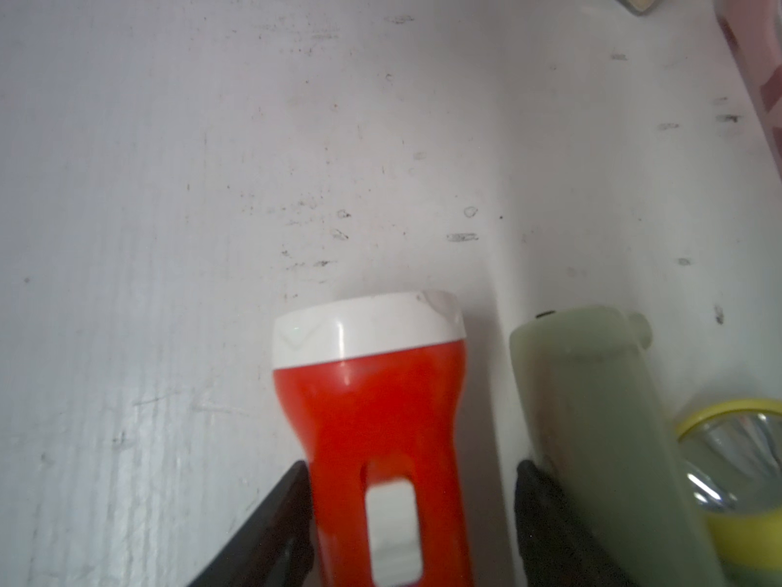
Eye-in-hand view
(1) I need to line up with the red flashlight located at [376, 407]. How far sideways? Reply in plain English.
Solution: My estimate is 0.8 cm left.
